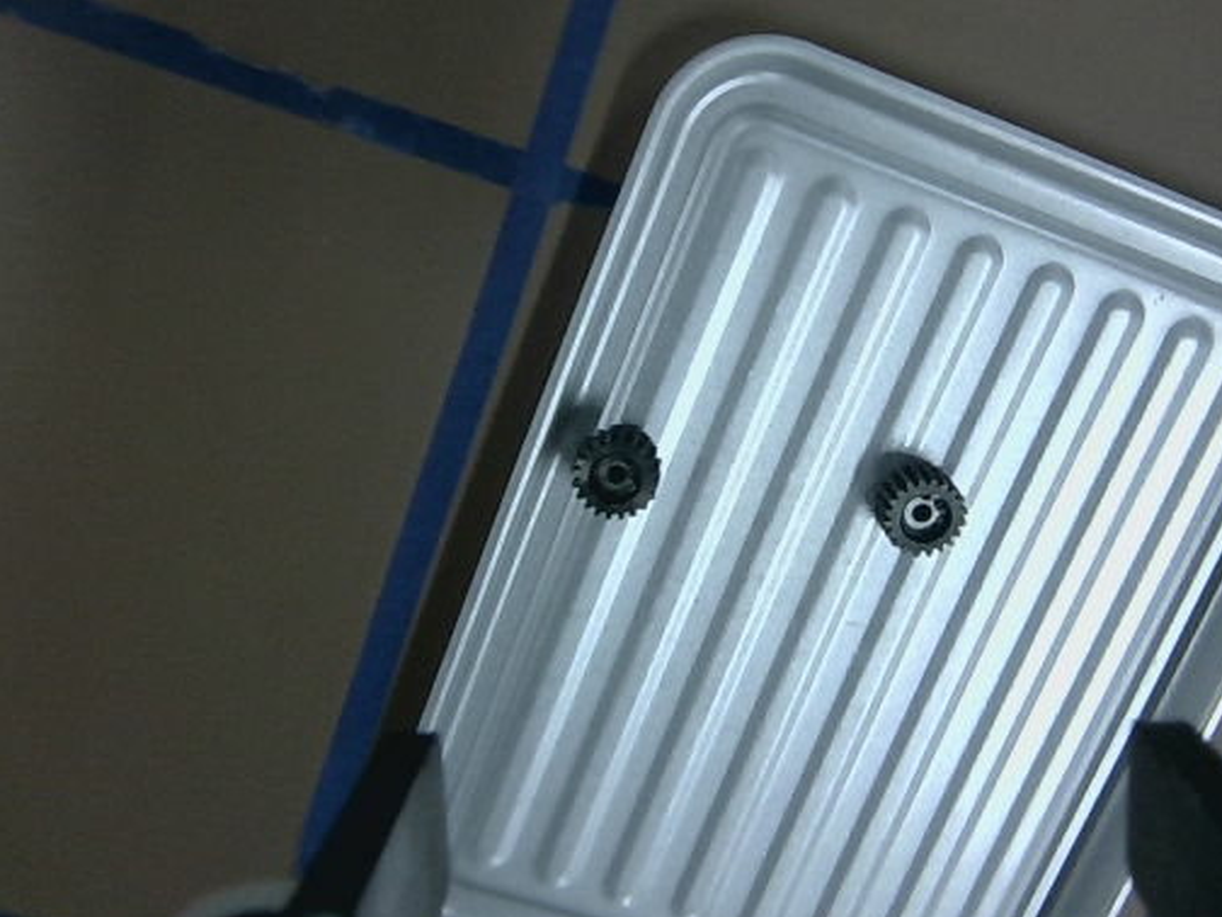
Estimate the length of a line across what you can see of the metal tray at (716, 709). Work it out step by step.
Physical size ≈ 18.6 cm
Edges: (527, 444), (1219, 719)
Apparent size = √((1219 - 527)² + (719 - 444)²) = 745 px
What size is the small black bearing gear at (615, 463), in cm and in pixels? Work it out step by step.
Physical size ≈ 2.0 cm
Edges: (615, 425), (615, 515)
Apparent size = 515 - 425 = 90 px
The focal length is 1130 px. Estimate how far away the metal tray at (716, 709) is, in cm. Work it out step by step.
Depth = focal length × physical size / apparent size = 1130 × 18.6 / 745 = 28.2 cm
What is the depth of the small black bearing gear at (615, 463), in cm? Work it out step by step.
Depth = focal length × physical size / apparent size = 1130 × 2.0 / 90 = 25.1 cm
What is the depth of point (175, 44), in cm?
24.0
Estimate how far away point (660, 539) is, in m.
0.265
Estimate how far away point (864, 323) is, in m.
0.256
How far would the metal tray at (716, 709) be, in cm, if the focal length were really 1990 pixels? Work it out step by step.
Depth = focal length × physical size / apparent size = 1990 × 18.6 / 745 = 49.7 cm
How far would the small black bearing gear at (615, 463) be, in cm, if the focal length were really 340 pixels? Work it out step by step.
Depth = focal length × physical size / apparent size = 340 × 2.0 / 90 = 7.6 cm
